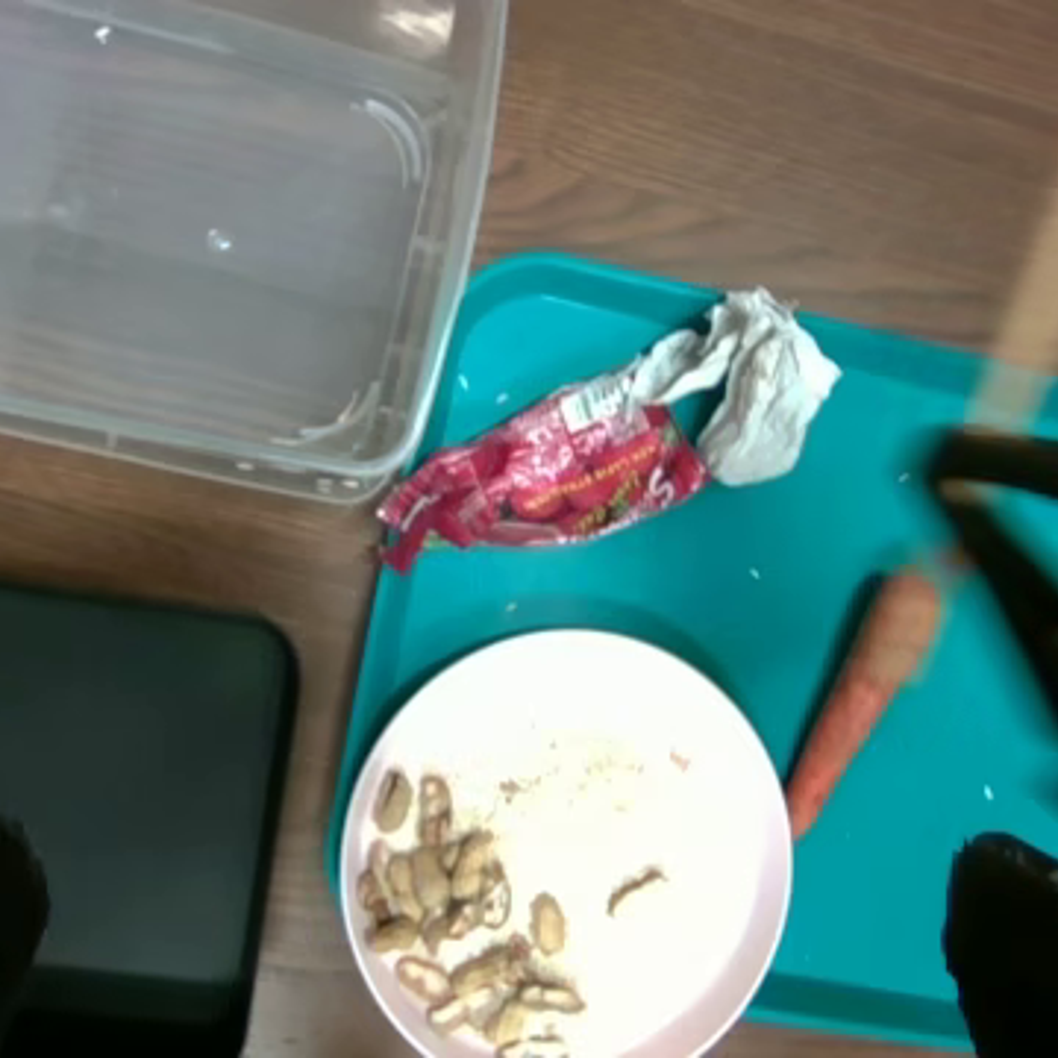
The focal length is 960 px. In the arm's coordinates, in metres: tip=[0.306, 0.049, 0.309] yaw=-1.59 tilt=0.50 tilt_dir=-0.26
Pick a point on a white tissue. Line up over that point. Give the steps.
White tissue: at (759, 348)
Where the gripper would land: (399, 635)
Offset right in the image: about 0.135 m
Offset up in the image: about 0.115 m
Image right, in the arm's axes = (cos(yaw), sin(yaw)) = (cos(-1.59), sin(-1.59)) = (-0.019, -1.000)
Image up, in the arm's axes = (-sin(yaw), cos(yaw)) = (1.000, -0.019)
Move = offset right * image right + offset up * image up = 0.135 * (-0.019, -1.000) + 0.115 * (1.000, -0.019) = (0.112, -0.137) m
Goal = tip + move = (0.306, 0.049) + (0.112, -0.137) = (0.418, -0.088) m
Distance to move = sqrt(0.112^2 + (-0.137)^2) = 0.177 m
Lined up before moving (within 0.02 m)? 0.177 >= 0.02, so no
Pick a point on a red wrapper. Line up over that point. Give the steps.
Red wrapper: at (589, 465)
Where the gripper would land: (399, 635)
Offset right in the image: about 0.077 m
Offset up in the image: about 0.071 m
Image right, in the arm's axes = (cos(yaw), sin(yaw)) = (cos(-1.59), sin(-1.59)) = (-0.019, -1.000)
Image up, in the arm's axes = (-sin(yaw), cos(yaw)) = (1.000, -0.019)
Move = offset right * image right + offset up * image up = 0.077 * (-0.019, -1.000) + 0.071 * (1.000, -0.019) = (0.070, -0.078) m
Goal = tip + move = (0.306, 0.049) + (0.070, -0.078) = (0.376, -0.029) m
Distance to move = sqrt(0.070^2 + (-0.078)^2) = 0.105 m
Lined up before moving (within 0.02 m)? 0.105 >= 0.02, so no
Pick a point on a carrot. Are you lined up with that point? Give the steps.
Carrot: at (894, 636)
Where the gripper would land: (399, 635)
Offset right in the image: about 0.208 m
Offset up in the image: about 0.001 m
Image right, in the arm's axes = (cos(yaw), sin(yaw)) = (cos(-1.59), sin(-1.59)) = (-0.019, -1.000)
Image up, in the arm's axes = (-sin(yaw), cos(yaw)) = (1.000, -0.019)
Move = offset right * image right + offset up * image up = 0.208 * (-0.019, -1.000) + 0.001 * (1.000, -0.019) = (-0.003, -0.208) m
Goal = tip + move = (0.306, 0.049) + (-0.003, -0.208) = (0.303, -0.159) m
Distance to move = sqrt((-0.003)^2 + (-0.208)^2) = 0.208 m
Lined up (within 0.02 m)? 0.208 >= 0.02, so no
